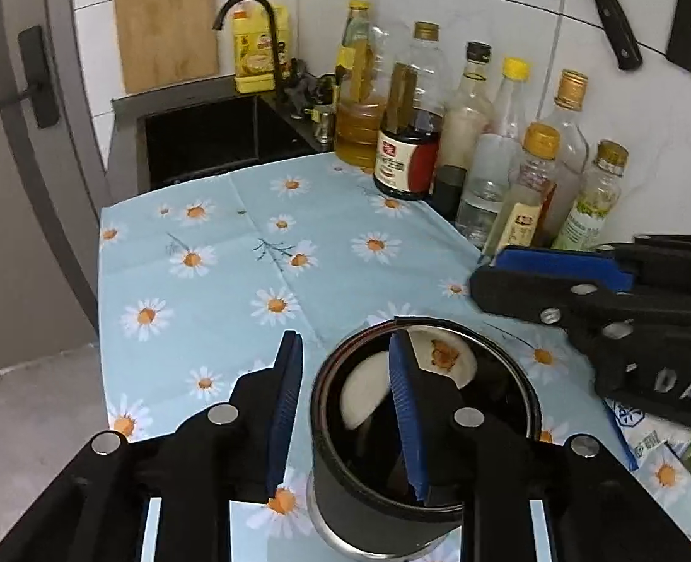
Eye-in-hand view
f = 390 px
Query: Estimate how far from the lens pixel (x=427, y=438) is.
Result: That's 79 mm.
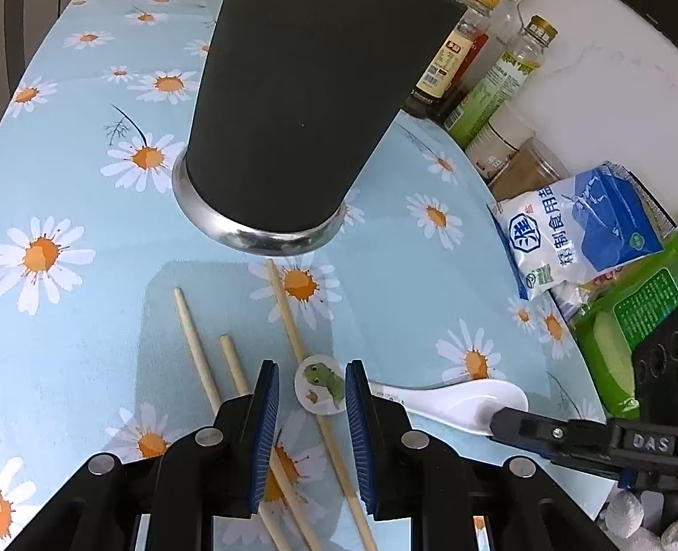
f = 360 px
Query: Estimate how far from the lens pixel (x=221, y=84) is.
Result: That's 140 mm.
